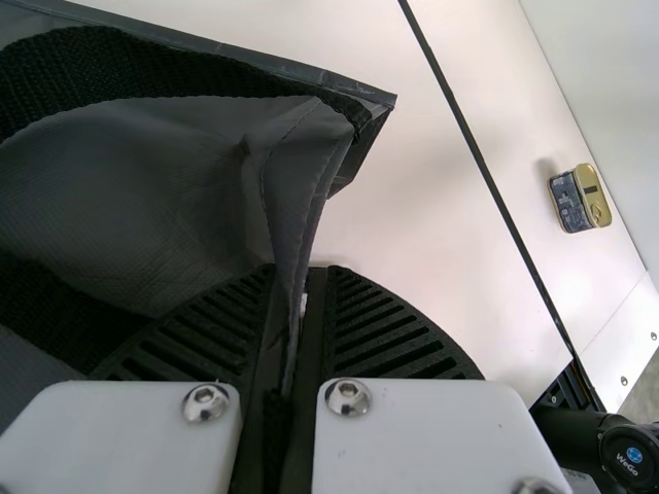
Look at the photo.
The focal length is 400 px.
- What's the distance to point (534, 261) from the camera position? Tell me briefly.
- The range from the camera to point (534, 261) is 56.7 centimetres.
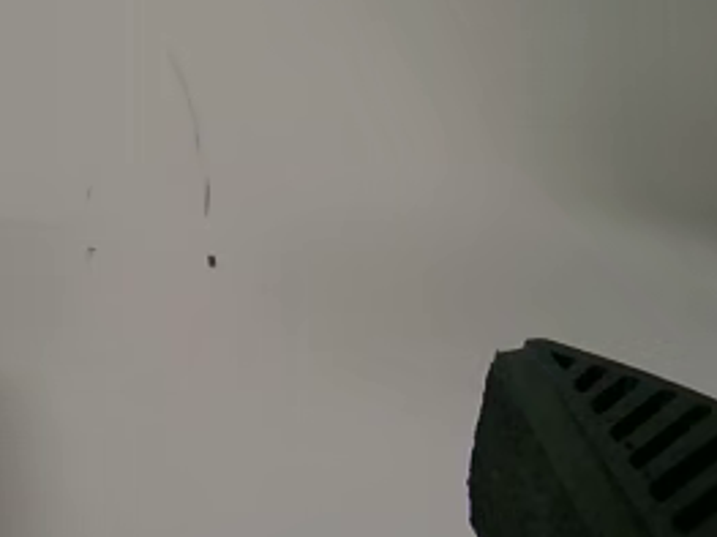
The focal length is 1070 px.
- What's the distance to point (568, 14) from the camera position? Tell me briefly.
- The range from the camera to point (568, 14) is 61.7 centimetres.
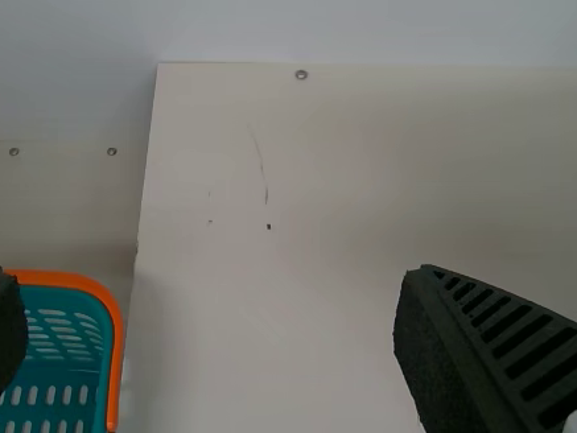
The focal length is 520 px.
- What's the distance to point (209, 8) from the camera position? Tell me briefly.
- The range from the camera to point (209, 8) is 55.2 centimetres.
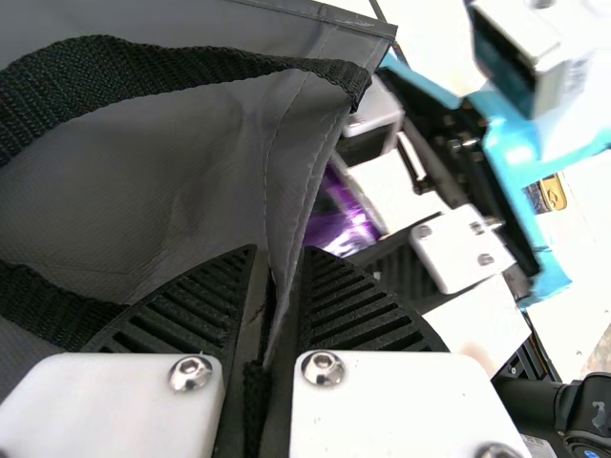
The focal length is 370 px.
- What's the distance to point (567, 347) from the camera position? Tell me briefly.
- The range from the camera to point (567, 347) is 59.6 centimetres.
